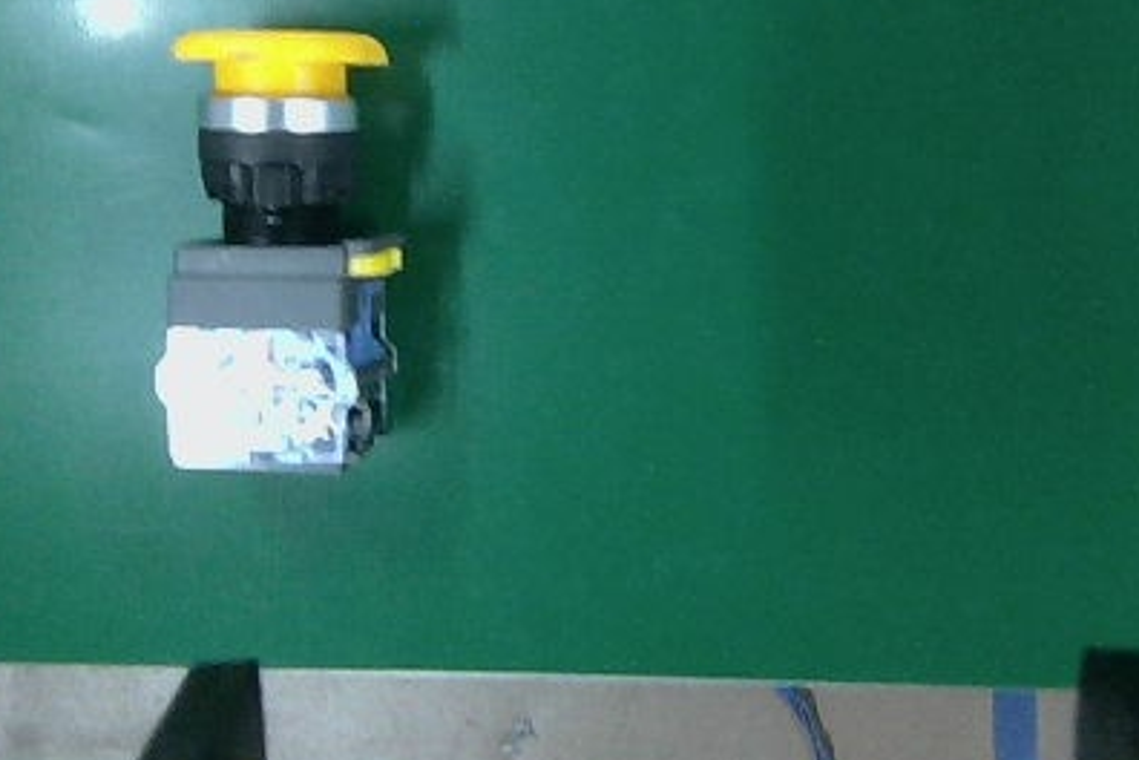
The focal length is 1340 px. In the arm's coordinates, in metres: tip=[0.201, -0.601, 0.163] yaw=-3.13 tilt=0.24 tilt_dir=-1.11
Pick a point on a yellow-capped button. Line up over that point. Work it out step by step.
Yellow-capped button: pixel (274, 61)
Where the gripper would land: (682, 557)
Offset right in the picture ≈ -0.072 m
Offset up in the picture ≈ 0.093 m
Picture right, in the arm's axes = (cos(yaw), sin(yaw)) = (cos(-3.13), sin(-3.13)) = (-1.000, -0.012)
Picture up, in the arm's axes = (-sin(yaw), cos(yaw)) = (0.012, -1.000)
Move = offset right · picture right + offset up · picture up = -0.072 · (-1.000, -0.012) + 0.093 · (0.012, -1.000) = (0.073, -0.092) m
Goal = tip + move = (0.201, -0.601) + (0.073, -0.092) = (0.274, -0.693) m
Distance to move = √(0.073² + (-0.092)²) = 0.117 m
Lined up before the move (within 0.02 m)? 0.117 ≥ 0.02, so no
